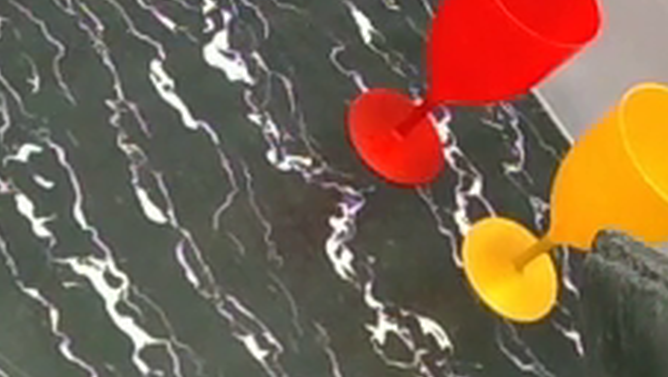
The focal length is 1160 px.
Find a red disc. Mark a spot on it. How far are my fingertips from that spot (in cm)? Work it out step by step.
Where the fingertips would meet: pixel (232, 254), depth ≈ 14.9 cm
Red disc: pixel (407, 157), depth ≈ 78.0 cm
Forward = object depth - fingertip depth = 78.0 - 14.9 = 63.1 cm
Right of the fingertips ≈ 11.0 cm
Down from the fingertips ≈ 1.5 cm
Distance = √(forward² + right² + down²) = √(63.1² + 11.0² + 1.5²) = 64.1 cm
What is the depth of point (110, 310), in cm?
62.7
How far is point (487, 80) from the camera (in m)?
0.685
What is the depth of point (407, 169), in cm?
77.5
